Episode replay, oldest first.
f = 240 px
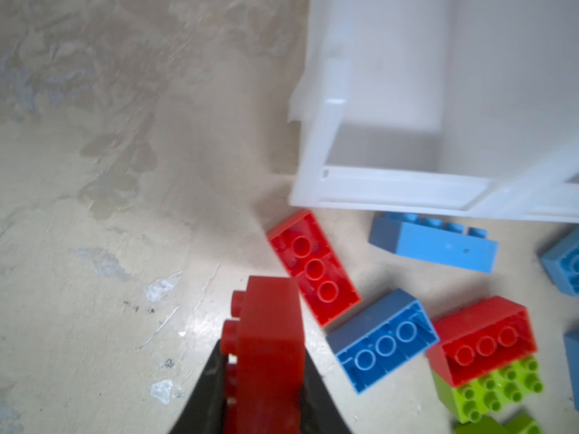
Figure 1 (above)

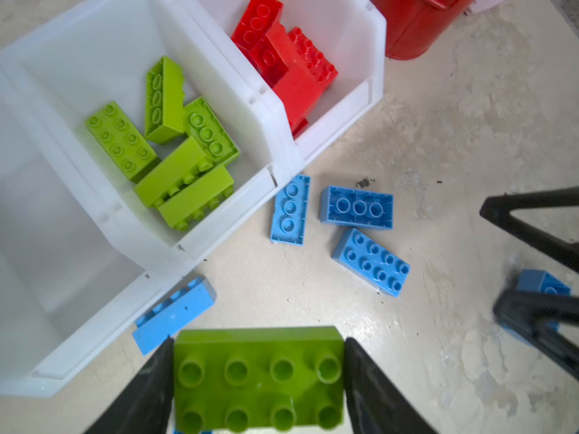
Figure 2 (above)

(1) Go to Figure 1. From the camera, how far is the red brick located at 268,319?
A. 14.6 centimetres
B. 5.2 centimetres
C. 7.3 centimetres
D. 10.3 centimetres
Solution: C. 7.3 centimetres
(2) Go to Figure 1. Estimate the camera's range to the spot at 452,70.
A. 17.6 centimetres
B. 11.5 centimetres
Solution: A. 17.6 centimetres
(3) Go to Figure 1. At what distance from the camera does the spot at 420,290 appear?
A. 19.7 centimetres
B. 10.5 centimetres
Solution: A. 19.7 centimetres
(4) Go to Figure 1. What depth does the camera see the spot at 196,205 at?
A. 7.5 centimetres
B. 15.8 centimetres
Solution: B. 15.8 centimetres
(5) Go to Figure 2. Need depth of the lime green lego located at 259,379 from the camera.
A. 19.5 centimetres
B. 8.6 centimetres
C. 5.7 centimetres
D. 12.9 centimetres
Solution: B. 8.6 centimetres
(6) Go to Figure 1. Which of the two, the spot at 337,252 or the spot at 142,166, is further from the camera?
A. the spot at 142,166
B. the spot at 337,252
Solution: B. the spot at 337,252
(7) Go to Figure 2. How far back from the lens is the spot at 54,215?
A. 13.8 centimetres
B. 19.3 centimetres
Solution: B. 19.3 centimetres
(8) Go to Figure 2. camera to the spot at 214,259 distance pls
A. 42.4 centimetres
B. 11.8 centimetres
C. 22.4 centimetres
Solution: C. 22.4 centimetres
